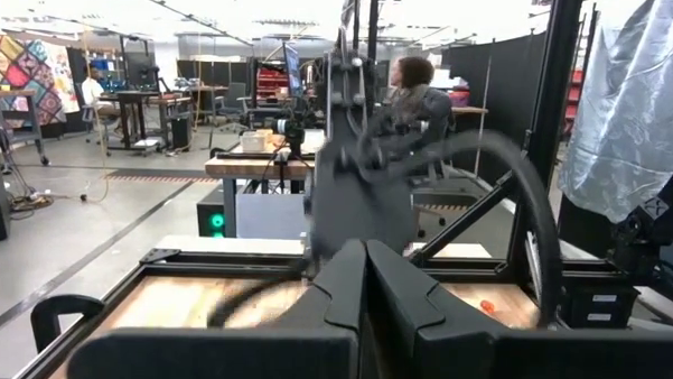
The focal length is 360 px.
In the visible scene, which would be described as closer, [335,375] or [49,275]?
[335,375]

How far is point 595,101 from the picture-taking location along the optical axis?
8.126 ft

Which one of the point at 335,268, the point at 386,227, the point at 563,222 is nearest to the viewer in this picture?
the point at 335,268

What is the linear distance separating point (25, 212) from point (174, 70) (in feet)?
9.427

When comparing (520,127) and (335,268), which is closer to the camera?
(335,268)

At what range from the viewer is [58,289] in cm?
211.9

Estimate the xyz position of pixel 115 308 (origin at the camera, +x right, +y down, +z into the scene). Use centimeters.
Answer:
(-36.4, 19.7, 58.9)

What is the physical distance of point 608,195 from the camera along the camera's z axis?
2.325 m

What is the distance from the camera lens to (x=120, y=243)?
8.914ft

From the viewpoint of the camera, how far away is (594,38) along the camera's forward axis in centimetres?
254.0

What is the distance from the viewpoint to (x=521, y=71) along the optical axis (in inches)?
130.83

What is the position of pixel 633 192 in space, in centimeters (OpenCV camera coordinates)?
(178.0, 1.7, 215.7)

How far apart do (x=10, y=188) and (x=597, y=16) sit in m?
5.253

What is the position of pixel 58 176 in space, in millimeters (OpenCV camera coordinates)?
(-3335, -154, 4293)

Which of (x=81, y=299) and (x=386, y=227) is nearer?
(x=386, y=227)

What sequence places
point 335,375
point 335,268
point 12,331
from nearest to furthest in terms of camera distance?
1. point 335,375
2. point 335,268
3. point 12,331

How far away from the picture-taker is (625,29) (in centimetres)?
226.2

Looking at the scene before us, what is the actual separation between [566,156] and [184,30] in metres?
5.016

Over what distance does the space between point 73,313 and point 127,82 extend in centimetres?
551.8

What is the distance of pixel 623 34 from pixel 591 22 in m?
0.420

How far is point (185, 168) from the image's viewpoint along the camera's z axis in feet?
15.491

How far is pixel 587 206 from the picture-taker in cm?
248.3

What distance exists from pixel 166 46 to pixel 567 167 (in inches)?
205.75
